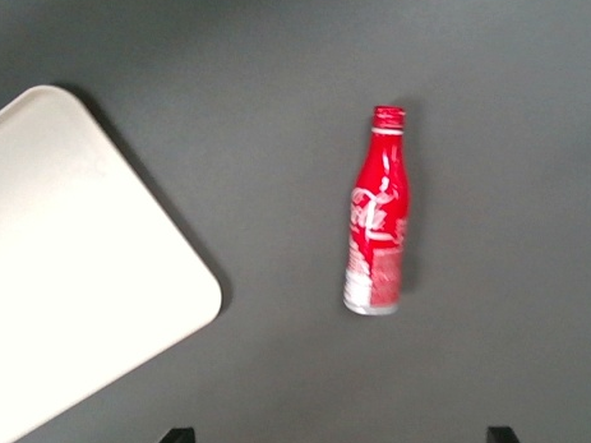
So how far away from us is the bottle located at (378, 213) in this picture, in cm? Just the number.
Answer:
42.9
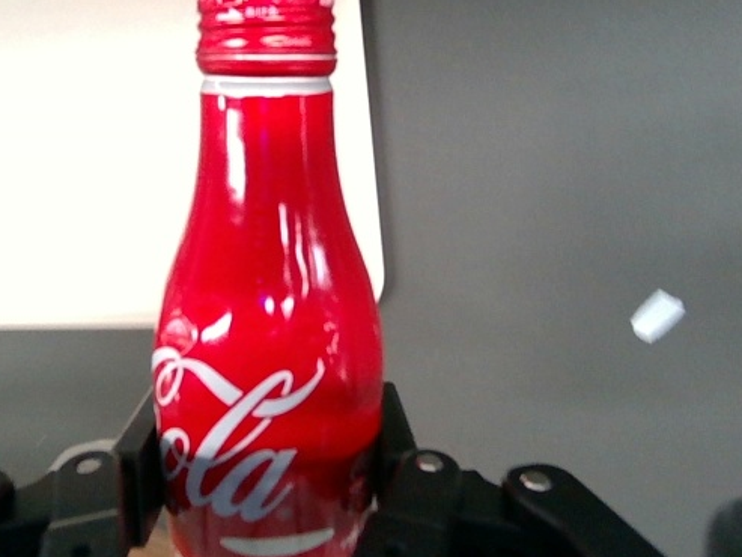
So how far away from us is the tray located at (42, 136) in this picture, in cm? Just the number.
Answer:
41.6
